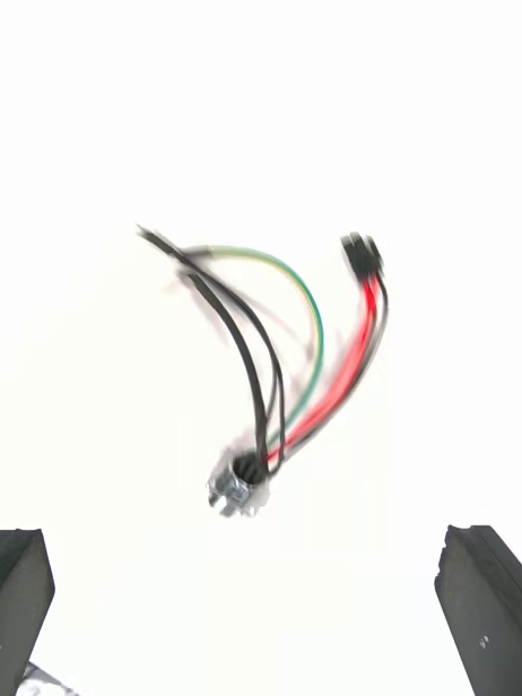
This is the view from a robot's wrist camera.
How much more remote from the camera is pixel <78, 616> than pixel <406, 136>?
74 millimeters
Which has the lower depth value, pixel <273, 666> or pixel <433, 41>?
pixel <433, 41>
Estimate the distance that separates pixel <148, 608> and pixel <273, 666>.
86 millimeters
Depth reading at pixel <148, 608>?
287 millimeters
Depth reading at pixel <294, 61>?
238 millimeters
From the camera, how far is pixel <194, 88>?
253 millimeters
How long would a straight line from pixel <406, 136> to pixel <194, 88> be?
123 millimeters
